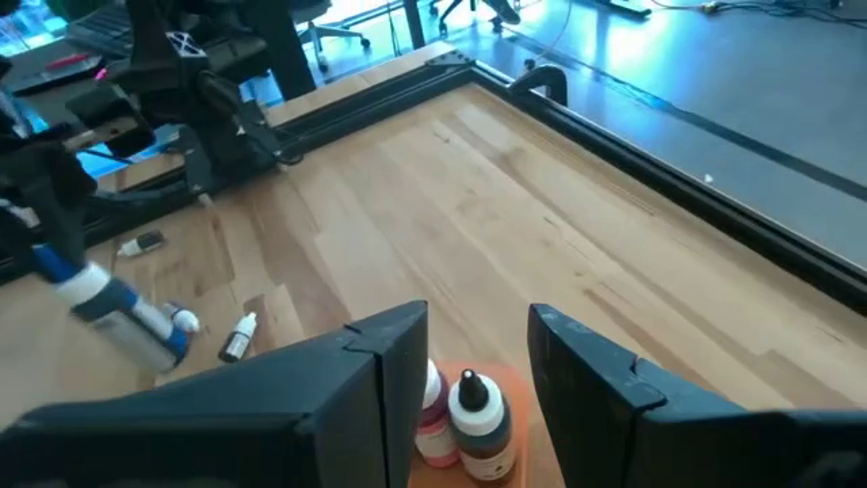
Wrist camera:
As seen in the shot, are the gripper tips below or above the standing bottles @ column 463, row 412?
In the shot, the gripper tips are above the standing bottles @ column 463, row 412.
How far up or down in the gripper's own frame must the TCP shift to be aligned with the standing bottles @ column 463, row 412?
Shift 10.1 cm down.
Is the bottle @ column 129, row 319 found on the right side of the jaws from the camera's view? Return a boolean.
False
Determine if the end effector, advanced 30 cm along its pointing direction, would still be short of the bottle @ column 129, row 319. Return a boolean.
False
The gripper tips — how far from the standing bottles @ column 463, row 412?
12.9 cm in a straight line.
